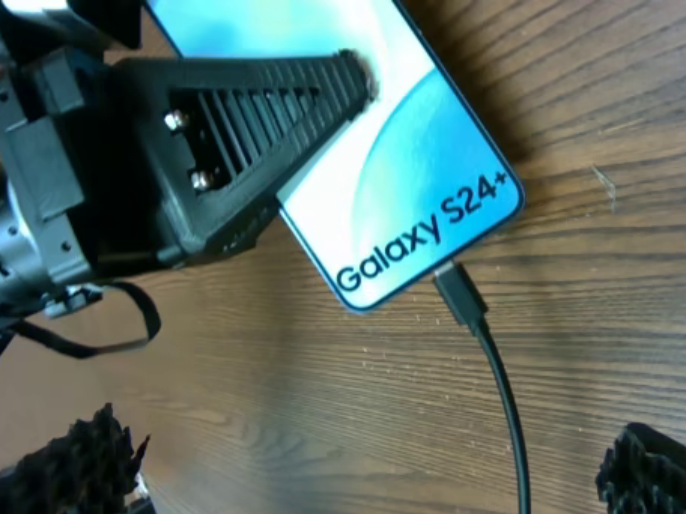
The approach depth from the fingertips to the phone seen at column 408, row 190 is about 8.9 centimetres.
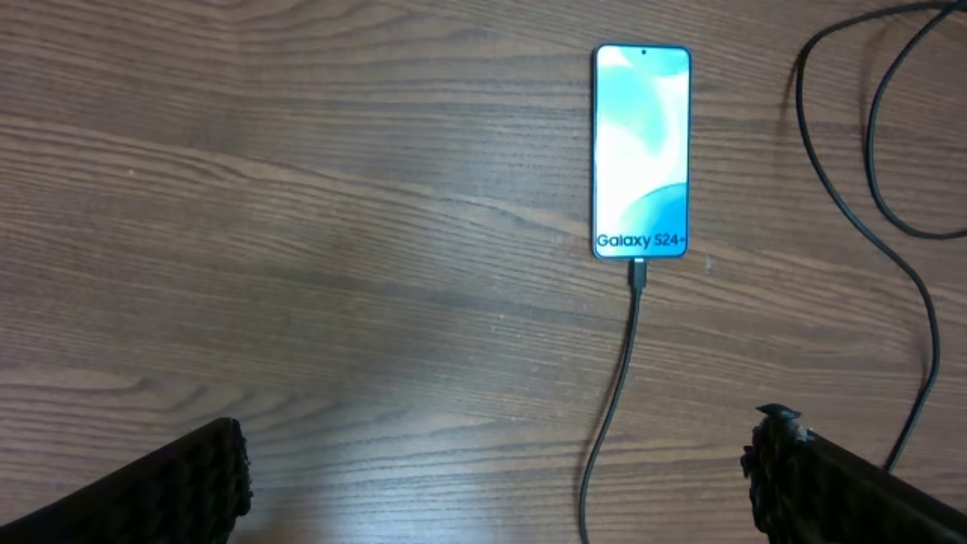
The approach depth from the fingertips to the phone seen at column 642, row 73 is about 31.9 centimetres.
